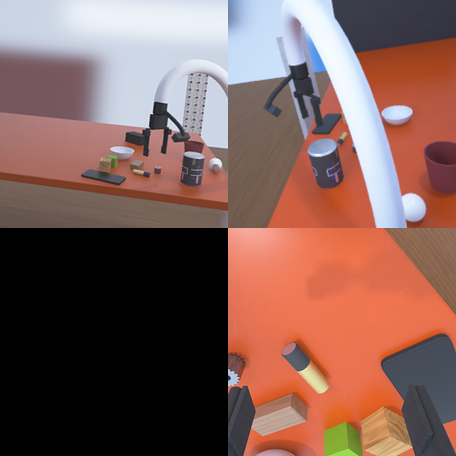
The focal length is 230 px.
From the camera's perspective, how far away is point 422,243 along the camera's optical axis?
1068 millimetres

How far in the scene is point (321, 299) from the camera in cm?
20.4

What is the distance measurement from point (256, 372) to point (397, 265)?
181 millimetres

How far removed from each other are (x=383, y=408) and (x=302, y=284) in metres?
0.193

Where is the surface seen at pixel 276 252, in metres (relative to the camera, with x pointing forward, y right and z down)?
(0.176, -0.051, -0.069)

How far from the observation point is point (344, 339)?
0.764ft

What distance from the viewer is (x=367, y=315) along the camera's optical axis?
21.7 centimetres

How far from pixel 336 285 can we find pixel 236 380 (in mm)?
136

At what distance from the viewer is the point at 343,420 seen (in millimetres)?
321

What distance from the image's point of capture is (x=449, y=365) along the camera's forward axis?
253 mm

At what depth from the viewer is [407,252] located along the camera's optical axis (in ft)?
3.576

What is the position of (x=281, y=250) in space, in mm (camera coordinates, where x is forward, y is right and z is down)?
(175, -46, -70)

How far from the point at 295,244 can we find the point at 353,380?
16.1 cm

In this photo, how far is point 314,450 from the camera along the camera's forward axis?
369mm

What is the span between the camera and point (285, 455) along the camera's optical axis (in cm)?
33.7

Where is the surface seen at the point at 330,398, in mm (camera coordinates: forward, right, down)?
(289, -14, 70)

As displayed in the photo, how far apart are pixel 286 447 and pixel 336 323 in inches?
9.60

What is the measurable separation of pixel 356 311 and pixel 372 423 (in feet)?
0.539
